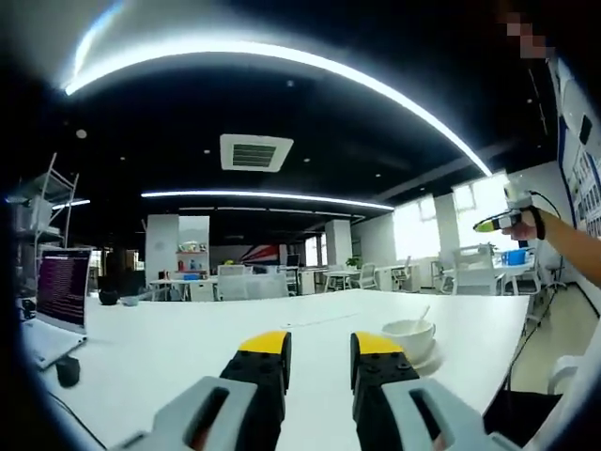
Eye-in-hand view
Question: Let me know the depth of the cup at (x=409, y=330). I need it in centimetres.
Answer: About 34 centimeters

Question: I want to know how far pixel (x=337, y=297) is from the camera. I need it in centimetres.
Answer: About 113 centimeters

Question: Camera distance of the table at (x=187, y=338)? I need it in centimetres.
Answer: About 43 centimeters

Question: Can you tell how far pixel (x=264, y=375) is from the camera? I need it in centimetres.
Answer: About 7 centimeters

Question: How far does pixel (x=347, y=216) lie from the point of view of this shot? I need it in centimetres.
Answer: About 625 centimeters

